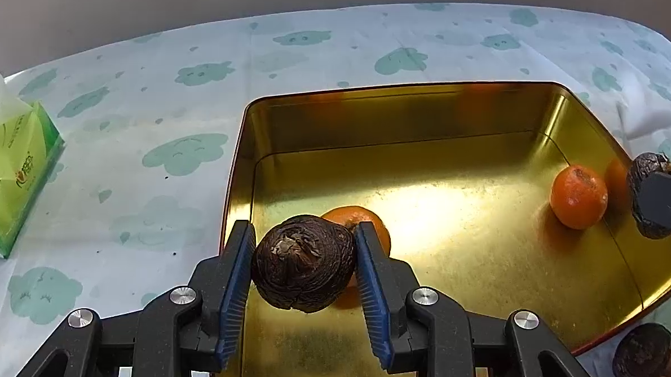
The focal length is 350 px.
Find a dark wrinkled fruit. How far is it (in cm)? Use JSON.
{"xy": [305, 260], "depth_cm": 10.3}
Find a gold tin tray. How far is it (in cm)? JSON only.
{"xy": [458, 166], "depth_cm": 22.2}
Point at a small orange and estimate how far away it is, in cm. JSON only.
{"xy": [577, 199], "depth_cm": 15.5}
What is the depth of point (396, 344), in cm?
6.7
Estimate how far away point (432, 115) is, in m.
0.23
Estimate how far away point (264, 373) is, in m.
0.13
